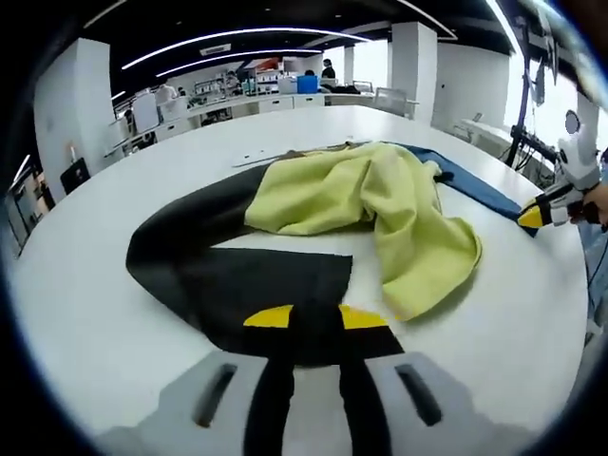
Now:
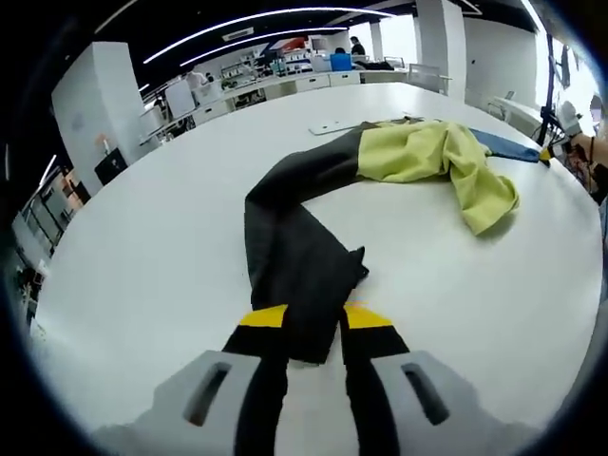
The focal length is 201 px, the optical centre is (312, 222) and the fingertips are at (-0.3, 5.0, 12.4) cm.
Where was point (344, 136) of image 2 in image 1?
[247, 171]
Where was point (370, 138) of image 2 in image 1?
[277, 173]
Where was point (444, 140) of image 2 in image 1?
[364, 175]
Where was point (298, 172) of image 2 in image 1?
[181, 218]
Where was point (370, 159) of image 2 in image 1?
[264, 204]
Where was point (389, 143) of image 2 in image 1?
[300, 179]
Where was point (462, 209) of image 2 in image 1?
[383, 282]
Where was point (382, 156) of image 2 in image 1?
[283, 198]
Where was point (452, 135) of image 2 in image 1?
[378, 167]
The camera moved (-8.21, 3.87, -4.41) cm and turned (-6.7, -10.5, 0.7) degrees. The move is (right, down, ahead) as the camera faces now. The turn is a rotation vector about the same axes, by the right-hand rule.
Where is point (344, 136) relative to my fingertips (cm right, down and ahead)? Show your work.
Match in image 1: (247, 171)
Lens distortion: too large to triangulate
Depth ≈ 27.4 cm
Right of the camera ≈ 4.6 cm
Down from the camera ≈ -12.7 cm
Offset = (right, down, depth) - fingertips = (4.6, -12.7, 27.4) - (-0.3, 5.0, 12.4) = (4.9, -17.7, 15.0) cm
Between the fingers? no
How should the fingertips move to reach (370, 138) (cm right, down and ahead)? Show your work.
Match in image 1: (277, 173)
Lens distortion: too large to triangulate
Depth ≈ 25.6 cm
Right of the camera ≈ 8.2 cm
Down from the camera ≈ -11.9 cm
Offset = (right, down, depth) - fingertips = (8.2, -11.9, 25.6) - (-0.3, 5.0, 12.4) = (8.5, -16.9, 13.2) cm
Between the fingers? no
